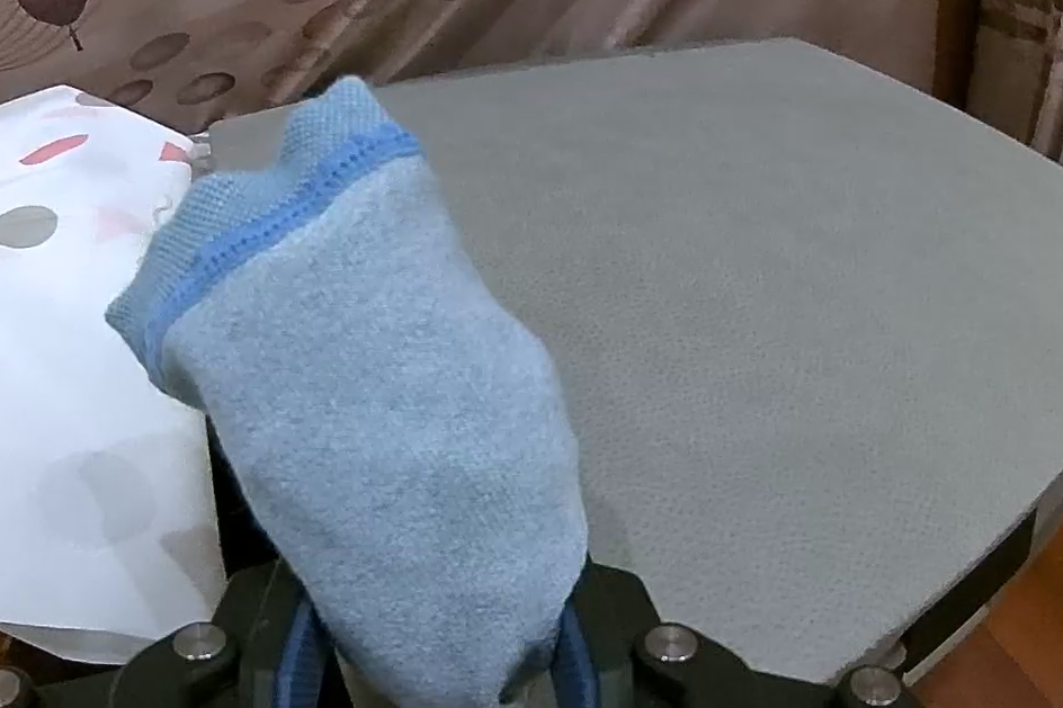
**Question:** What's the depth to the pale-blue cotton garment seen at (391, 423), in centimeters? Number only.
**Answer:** 9

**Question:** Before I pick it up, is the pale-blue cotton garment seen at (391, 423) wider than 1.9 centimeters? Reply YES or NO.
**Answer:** YES

